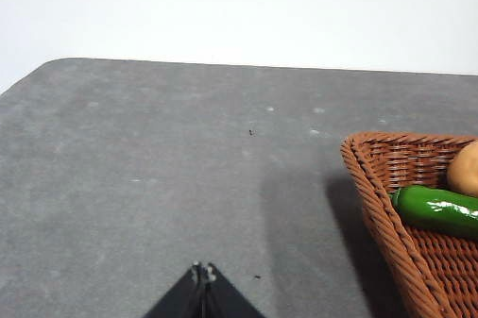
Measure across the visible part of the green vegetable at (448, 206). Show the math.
Actual span ≈ 3.1 cm
Endpoints: (442, 231), (452, 192)
Span in pixels = √((452 − 442)² + (231 − 192)²) = 40 px
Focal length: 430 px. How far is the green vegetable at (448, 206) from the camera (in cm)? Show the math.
Distance = focal length × actual span / span in pixels = 430 × 3.1 / 40 = 33.3 cm
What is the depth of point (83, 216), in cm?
35.7
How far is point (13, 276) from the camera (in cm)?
29.8
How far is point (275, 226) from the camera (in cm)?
35.4
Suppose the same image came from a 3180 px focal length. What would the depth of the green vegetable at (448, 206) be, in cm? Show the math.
Distance = focal length × actual span / span in pixels = 3180 × 3.1 / 40 = 246.4 cm
